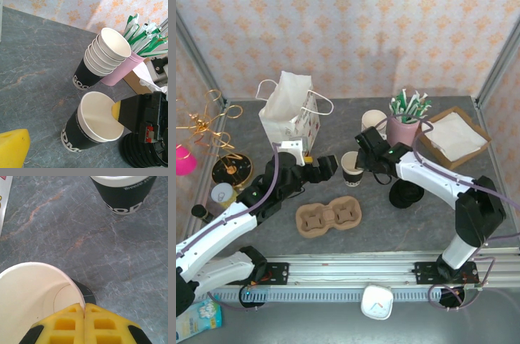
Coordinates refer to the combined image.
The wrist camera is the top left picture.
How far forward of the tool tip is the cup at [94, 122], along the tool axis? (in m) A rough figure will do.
approximately 0.13 m
